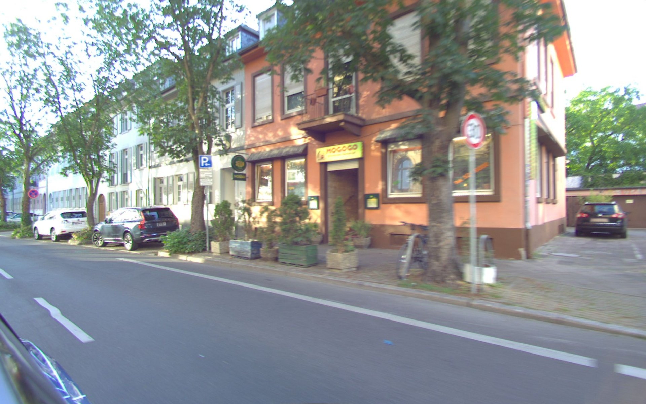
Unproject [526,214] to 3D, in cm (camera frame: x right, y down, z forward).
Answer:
(534, 33, 861)

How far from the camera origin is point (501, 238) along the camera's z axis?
8.65m

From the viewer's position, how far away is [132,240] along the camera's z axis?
13578 mm

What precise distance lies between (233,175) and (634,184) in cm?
2705

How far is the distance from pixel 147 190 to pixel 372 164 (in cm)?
1757

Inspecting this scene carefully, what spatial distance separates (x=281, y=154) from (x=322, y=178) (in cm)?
221

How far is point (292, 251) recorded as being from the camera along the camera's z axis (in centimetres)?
855

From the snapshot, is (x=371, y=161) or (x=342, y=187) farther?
(x=342, y=187)

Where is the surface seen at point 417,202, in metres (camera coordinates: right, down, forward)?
(3.03, 0.06, 10.20)

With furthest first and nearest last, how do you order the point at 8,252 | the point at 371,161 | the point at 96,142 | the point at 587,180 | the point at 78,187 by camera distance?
the point at 78,187 → the point at 587,180 → the point at 96,142 → the point at 8,252 → the point at 371,161

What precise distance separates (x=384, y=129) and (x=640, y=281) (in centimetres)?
710

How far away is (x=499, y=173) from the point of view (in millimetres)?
8750

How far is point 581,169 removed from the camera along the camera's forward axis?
32.5m

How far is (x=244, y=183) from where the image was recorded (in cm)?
1584

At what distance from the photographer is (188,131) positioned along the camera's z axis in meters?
10.4

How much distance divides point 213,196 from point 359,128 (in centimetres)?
939

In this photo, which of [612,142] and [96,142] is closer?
[96,142]

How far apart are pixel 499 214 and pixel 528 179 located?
1086 millimetres

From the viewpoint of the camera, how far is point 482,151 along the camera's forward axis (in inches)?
360

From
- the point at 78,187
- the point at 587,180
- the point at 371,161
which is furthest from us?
the point at 78,187

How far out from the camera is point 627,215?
43.5ft

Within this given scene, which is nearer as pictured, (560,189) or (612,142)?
(560,189)

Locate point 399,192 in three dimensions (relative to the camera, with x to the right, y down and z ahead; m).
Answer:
(2.59, -0.25, 10.72)
